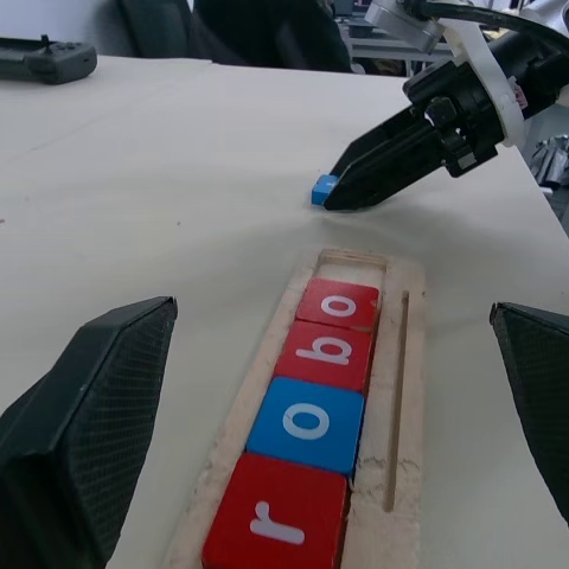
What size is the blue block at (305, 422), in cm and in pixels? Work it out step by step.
Real span ≈ 3.5 cm
Edge pixels: (259, 411), (358, 435)
Apparent span = √((358 - 259)² + (435 - 411)²) = 102 px
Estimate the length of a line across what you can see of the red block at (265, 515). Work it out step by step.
Real span ≈ 3.5 cm
Edge pixels: (219, 510), (341, 523)
Apparent span = √((341 - 219)² + (523 - 510)²) = 123 px
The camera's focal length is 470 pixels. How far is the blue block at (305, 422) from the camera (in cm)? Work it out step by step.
Distance = focal length × real span / apparent span = 470 × 3.5 / 102 = 16.1 cm
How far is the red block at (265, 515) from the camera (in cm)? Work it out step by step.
Distance = focal length × real span / apparent span = 470 × 3.5 / 123 = 13.4 cm
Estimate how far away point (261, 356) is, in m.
0.189
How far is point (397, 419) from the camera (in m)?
0.168
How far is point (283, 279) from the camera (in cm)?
25.6
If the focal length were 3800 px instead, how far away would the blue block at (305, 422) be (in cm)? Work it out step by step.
Distance = focal length × real span / apparent span = 3800 × 3.5 / 102 = 130.4 cm
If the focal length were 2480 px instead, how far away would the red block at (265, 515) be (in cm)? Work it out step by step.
Distance = focal length × real span / apparent span = 2480 × 3.5 / 123 = 70.6 cm
